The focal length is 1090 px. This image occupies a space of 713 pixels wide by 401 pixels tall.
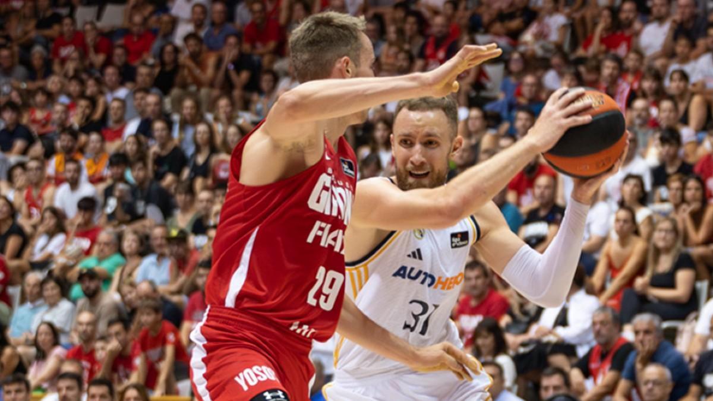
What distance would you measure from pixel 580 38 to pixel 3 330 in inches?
322

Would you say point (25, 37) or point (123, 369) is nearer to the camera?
point (123, 369)

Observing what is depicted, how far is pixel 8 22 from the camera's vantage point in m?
20.2

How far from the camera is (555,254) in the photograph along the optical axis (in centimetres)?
483

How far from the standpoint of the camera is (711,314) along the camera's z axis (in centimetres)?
923

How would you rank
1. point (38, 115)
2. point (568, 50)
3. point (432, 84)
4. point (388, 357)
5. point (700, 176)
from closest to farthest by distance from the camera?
point (432, 84) < point (388, 357) < point (700, 176) < point (568, 50) < point (38, 115)

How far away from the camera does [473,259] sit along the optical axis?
10.6 meters

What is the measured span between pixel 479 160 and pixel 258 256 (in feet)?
26.0

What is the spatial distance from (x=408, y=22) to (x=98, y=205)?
505cm

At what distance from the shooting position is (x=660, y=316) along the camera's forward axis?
9711 mm

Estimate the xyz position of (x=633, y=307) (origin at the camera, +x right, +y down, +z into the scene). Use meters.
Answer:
(2.49, 0.96, 9.77)

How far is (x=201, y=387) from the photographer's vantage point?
14.4 feet

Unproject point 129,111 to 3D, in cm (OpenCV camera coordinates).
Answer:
(-357, -139, 1706)

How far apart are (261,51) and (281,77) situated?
38.1 inches

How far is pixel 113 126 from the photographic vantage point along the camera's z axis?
16.5 meters

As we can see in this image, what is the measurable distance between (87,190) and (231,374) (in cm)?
1120

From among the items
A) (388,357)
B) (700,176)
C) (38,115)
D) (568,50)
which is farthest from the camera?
(38,115)

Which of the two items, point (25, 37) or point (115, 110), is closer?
point (115, 110)

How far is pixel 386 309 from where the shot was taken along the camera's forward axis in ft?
17.0

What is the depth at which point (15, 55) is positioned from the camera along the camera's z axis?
19.2 metres

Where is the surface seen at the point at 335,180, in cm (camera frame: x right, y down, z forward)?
(-9, -8, 452)

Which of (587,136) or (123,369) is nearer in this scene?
(587,136)

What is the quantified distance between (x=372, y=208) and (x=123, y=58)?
1404 centimetres
